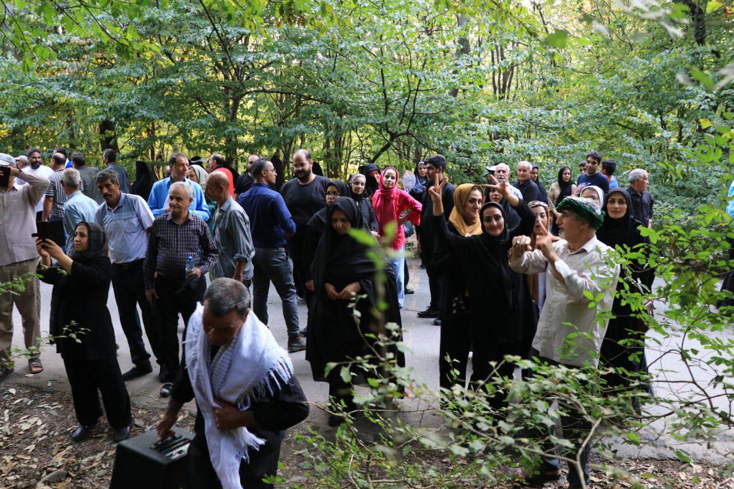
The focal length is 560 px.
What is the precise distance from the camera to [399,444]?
3002mm

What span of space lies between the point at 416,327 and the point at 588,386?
16.1 ft

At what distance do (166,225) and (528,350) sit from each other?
366 centimetres

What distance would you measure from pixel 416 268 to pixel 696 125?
678 cm

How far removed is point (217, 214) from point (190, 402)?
2059mm

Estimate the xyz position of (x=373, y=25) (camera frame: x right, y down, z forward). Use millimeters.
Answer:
(130, -4314, 10961)

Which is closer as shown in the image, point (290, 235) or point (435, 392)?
point (435, 392)

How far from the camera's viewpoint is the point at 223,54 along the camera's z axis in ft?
41.0

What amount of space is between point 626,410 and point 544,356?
1663mm

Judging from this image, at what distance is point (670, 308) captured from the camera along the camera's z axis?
9.23 feet

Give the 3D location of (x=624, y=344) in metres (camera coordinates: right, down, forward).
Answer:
(1.48, 0.58, 3.21)

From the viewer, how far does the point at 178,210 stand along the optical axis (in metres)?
5.51

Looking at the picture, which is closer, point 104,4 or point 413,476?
point 413,476

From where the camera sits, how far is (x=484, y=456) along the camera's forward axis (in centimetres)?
283

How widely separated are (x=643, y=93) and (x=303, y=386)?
1097 cm

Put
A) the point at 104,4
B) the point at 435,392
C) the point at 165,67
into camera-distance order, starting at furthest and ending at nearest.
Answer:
the point at 165,67 > the point at 104,4 > the point at 435,392

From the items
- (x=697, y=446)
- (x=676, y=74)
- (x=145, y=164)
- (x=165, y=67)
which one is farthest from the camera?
(x=165, y=67)

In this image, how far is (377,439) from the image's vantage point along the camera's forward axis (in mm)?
4625

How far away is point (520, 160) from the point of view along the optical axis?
11.9 metres

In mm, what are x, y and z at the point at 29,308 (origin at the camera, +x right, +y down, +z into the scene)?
(-3858, 734, 6363)

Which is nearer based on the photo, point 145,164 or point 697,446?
point 697,446

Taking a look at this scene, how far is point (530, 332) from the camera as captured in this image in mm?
4762

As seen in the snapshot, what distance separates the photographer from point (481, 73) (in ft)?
36.2
